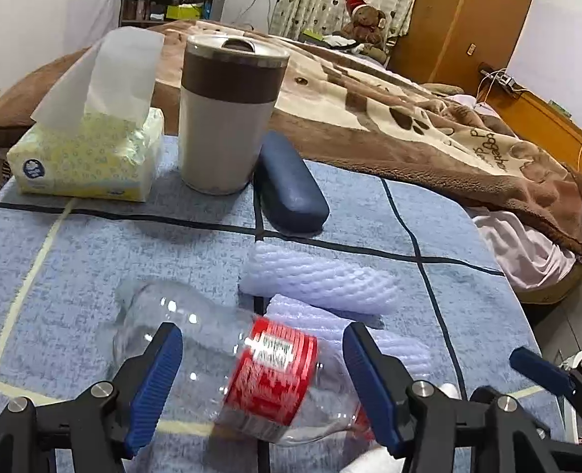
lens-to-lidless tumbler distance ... lidless tumbler not visible
measured depth of the blue checked cloth at (67, 297) ... 15.8 centimeters
foreground pick, the spot at (429, 34) vs the spot at (233, 418) ... the spot at (233, 418)
the tissue pack depth estimate ... 19.6 centimeters
extra depth of the spot at (418, 70) over the spot at (249, 212) ... 153.9 centimeters
